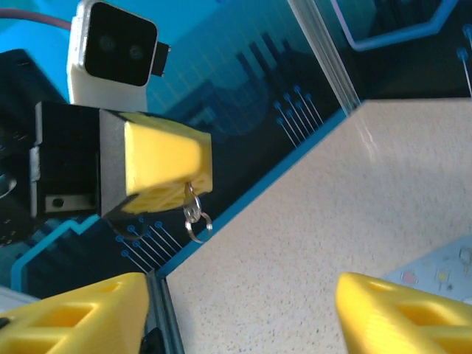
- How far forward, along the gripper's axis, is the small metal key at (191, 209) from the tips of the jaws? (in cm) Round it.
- 6 cm
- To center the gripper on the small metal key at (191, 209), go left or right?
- left
